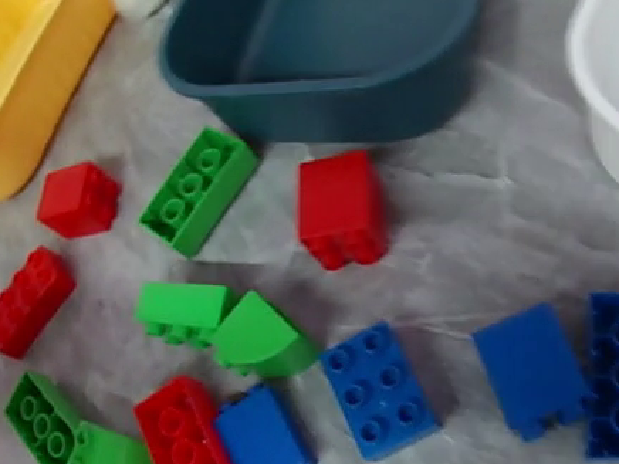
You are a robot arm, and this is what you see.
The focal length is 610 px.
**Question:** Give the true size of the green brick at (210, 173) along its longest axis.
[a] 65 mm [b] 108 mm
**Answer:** a

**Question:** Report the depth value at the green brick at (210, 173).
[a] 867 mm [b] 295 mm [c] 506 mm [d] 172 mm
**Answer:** b

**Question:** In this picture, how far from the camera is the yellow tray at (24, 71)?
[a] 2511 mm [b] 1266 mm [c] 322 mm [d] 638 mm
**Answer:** c

